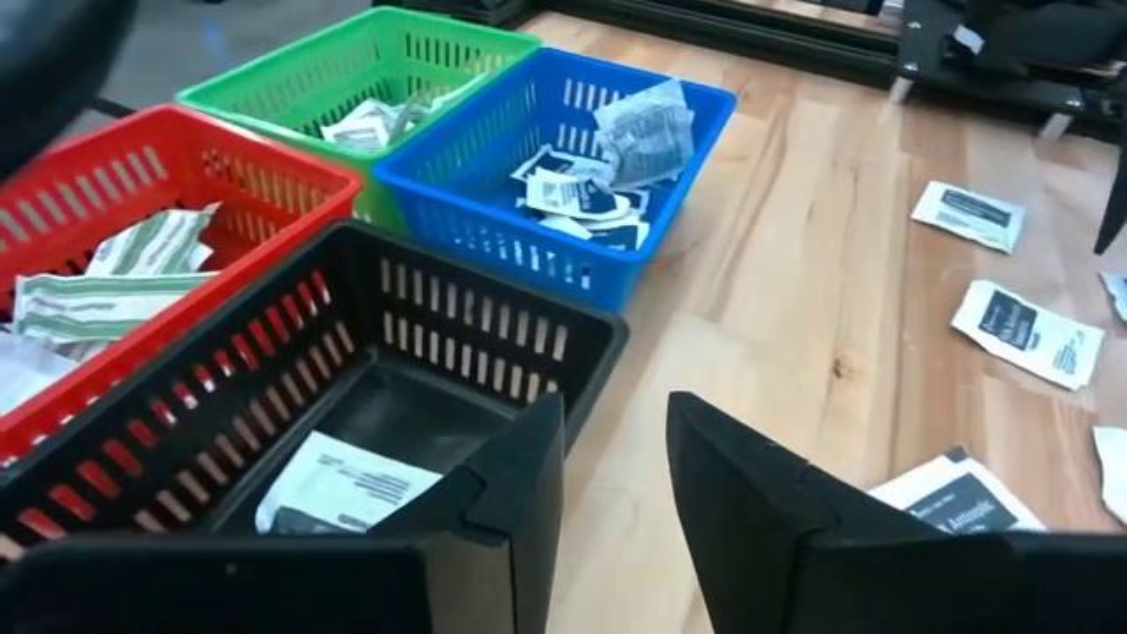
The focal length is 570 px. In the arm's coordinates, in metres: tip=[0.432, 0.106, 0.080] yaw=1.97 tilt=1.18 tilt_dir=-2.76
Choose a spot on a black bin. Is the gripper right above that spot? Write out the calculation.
Black bin: pixel (302, 423)
Spot straight below the gripper: (595, 604)
Error right in the image ≈ -0.101 m
Error up in the image ≈ 0.056 m
Image right, in the arm's axes = (cos(yaw), sin(yaw)) = (cos(1.97), sin(1.97)) = (-0.389, 0.921)
Image up, in the arm's axes = (-sin(yaw), cos(yaw)) = (-0.921, -0.389)
Move = error right × image right + error up × image up = -0.101 × (-0.389, 0.921) + 0.056 × (-0.921, -0.389) = (-0.012, -0.115) m
Goal = tip + move = (0.432, 0.106) + (-0.012, -0.115) = (0.420, -0.009) m
Distance to move = √((-0.012)² + (-0.115)²) = 0.116 m
Lined up (within 0.02 m)? 0.116 ≥ 0.02, so no
